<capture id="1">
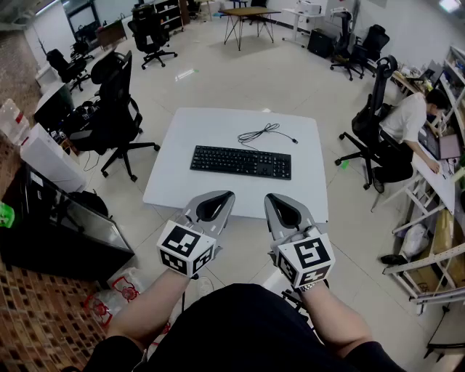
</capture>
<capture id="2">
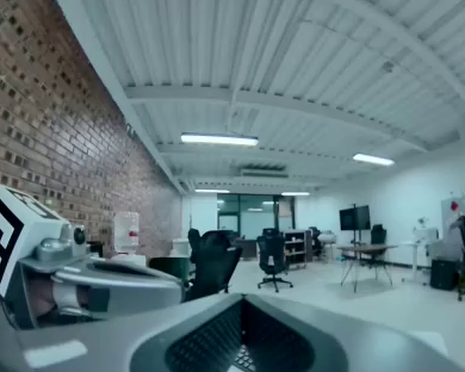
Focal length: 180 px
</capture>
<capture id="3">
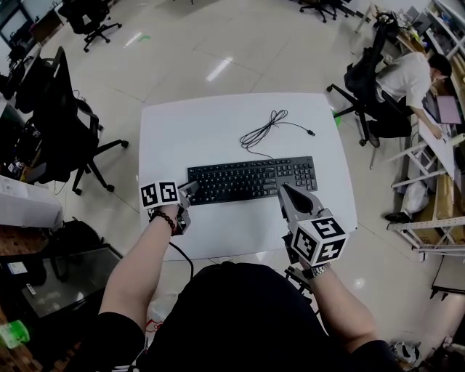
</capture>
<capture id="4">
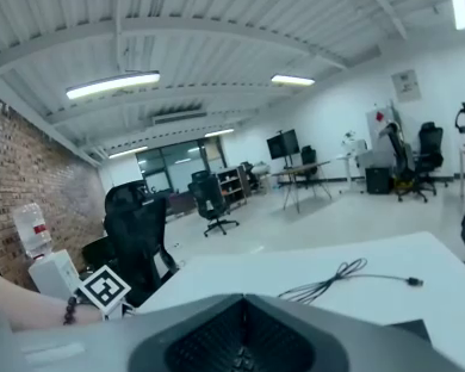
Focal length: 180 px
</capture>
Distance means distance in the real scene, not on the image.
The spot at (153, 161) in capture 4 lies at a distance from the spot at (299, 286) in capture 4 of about 4.73 metres.
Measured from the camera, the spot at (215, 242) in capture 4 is 2.67 metres away.
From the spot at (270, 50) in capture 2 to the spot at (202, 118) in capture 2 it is 1.55 metres.
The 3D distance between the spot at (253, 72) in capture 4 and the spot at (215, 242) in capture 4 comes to 3.41 metres.
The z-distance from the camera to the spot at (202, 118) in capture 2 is 2.89 metres.
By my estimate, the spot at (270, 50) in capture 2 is 1.65 metres from the camera.
